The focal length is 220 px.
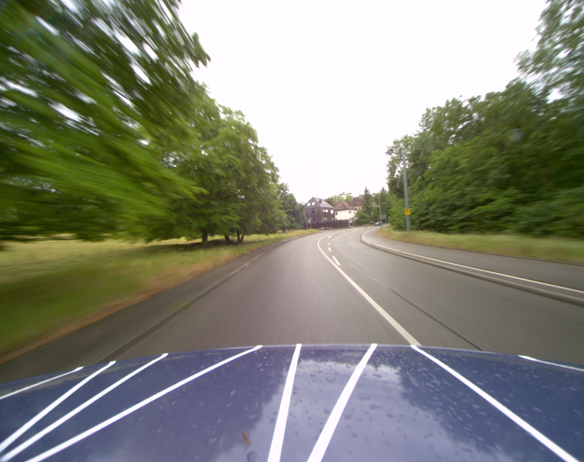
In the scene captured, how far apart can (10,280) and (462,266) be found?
17888 mm

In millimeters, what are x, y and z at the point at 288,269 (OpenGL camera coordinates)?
(-130, -1623, -9425)

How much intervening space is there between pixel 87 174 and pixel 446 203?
71.4ft

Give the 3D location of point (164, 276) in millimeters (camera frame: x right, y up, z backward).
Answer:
(-3674, -1333, -6612)

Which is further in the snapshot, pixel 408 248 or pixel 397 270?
pixel 408 248

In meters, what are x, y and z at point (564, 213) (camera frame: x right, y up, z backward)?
(13.46, 0.85, -10.53)

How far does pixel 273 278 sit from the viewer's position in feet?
25.6

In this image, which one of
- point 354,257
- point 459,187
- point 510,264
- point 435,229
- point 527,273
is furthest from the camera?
point 435,229

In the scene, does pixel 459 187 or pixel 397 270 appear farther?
pixel 459 187

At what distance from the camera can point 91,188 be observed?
11.0ft

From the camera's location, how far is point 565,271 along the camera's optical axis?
6.27 meters

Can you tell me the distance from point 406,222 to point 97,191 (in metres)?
28.9

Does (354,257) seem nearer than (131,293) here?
No

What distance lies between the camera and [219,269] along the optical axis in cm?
969

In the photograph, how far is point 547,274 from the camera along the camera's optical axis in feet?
19.9

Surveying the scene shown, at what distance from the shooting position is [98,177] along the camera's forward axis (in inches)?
141

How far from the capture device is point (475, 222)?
702 inches

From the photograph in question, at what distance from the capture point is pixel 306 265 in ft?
34.1

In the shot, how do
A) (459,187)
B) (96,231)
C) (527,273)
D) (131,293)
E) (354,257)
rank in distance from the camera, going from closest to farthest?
1. (131,293)
2. (527,273)
3. (96,231)
4. (354,257)
5. (459,187)

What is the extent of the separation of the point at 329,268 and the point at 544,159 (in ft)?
57.9

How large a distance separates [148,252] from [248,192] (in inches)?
358

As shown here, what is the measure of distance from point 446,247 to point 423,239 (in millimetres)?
2255

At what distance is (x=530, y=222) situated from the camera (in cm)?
1229
